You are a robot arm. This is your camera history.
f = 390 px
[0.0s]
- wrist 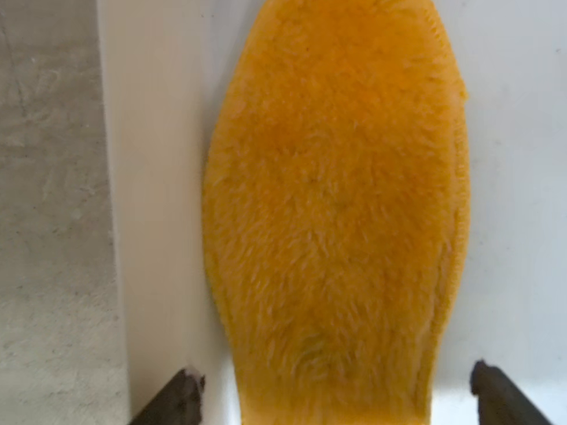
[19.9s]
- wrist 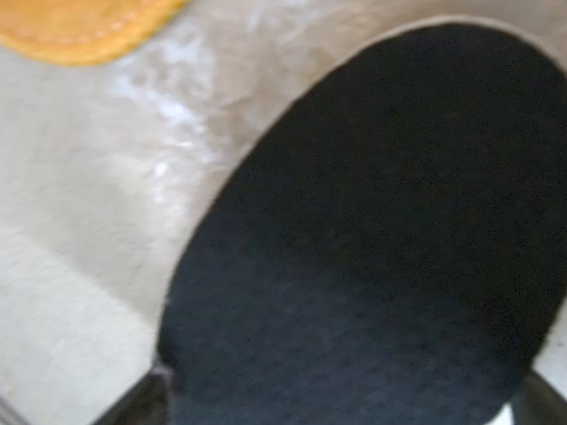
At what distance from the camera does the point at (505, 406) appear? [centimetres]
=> Depth: 8.8 centimetres.
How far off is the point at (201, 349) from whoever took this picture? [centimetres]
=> Somewhere near 10.1 centimetres.
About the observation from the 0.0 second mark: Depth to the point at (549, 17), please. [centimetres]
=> Close to 10.5 centimetres.
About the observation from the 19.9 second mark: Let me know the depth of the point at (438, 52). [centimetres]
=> About 6.2 centimetres from the camera.
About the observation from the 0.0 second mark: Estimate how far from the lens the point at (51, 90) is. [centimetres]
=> It's 13.9 centimetres away.
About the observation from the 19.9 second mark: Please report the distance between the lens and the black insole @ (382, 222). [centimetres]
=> Approximately 7.7 centimetres.
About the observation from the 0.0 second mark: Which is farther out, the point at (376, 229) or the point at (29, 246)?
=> The point at (29, 246), I'd say.
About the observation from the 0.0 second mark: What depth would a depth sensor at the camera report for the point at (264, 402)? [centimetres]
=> About 12.1 centimetres from the camera.
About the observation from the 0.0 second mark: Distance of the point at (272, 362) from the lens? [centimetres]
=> Its depth is about 11.8 centimetres.
